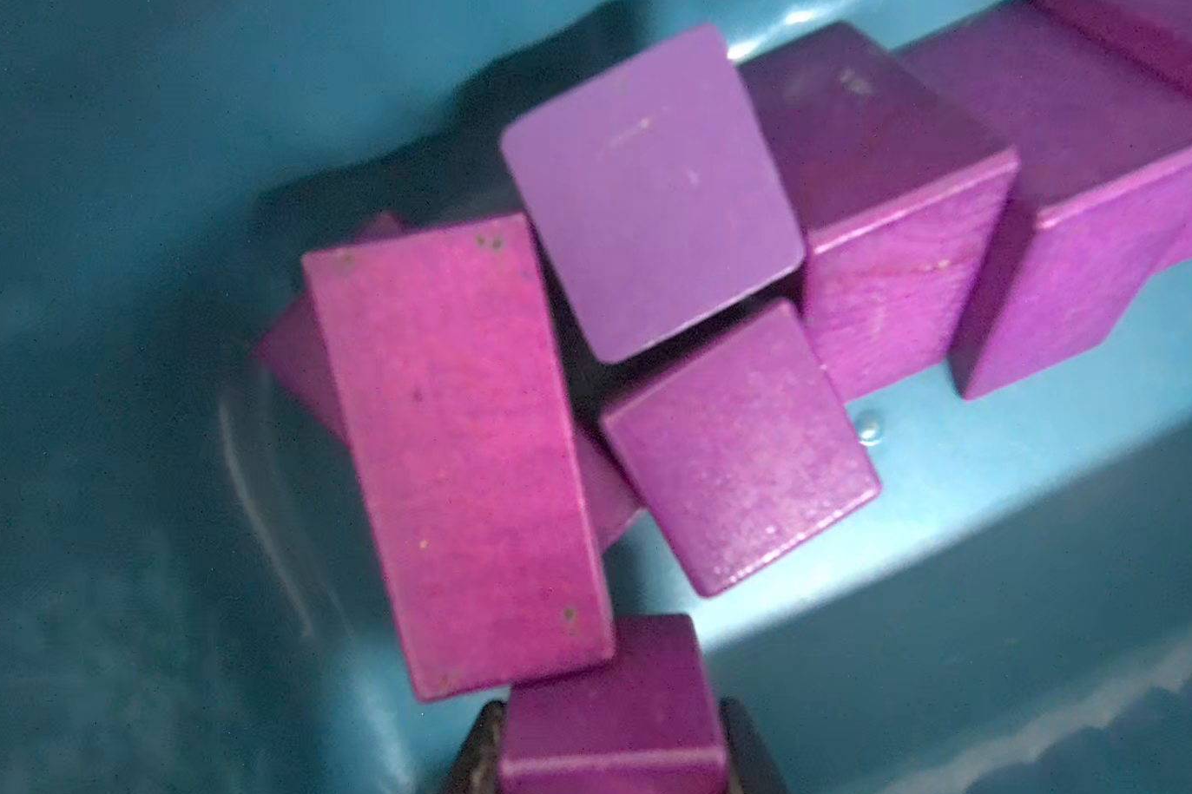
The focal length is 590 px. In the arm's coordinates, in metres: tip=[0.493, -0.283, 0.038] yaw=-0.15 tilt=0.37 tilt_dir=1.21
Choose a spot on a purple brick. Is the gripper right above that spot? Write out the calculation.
Purple brick: pixel (610, 725)
Spot straight below the gripper: (625, 727)
Error right in the picture ≈ -0.003 m
Error up in the picture ≈ 0.016 m
Picture right, in the arm's axes = (cos(yaw), sin(yaw)) = (cos(-0.15), sin(-0.15)) = (0.989, -0.149)
Picture up, in the arm's axes = (-sin(yaw), cos(yaw)) = (0.149, 0.989)
Move = error right × picture right + error up × picture up = -0.003 × (0.989, -0.149) + 0.016 × (0.149, 0.989) = (-0.001, 0.016) m
Goal = tip + move = (0.493, -0.283) + (-0.001, 0.016) = (0.492, -0.267) m
Length of the move = √((-0.001)² + 0.016²) = 0.016 m
Lined up (within 0.02 m)? 0.016 < 0.02, so yes
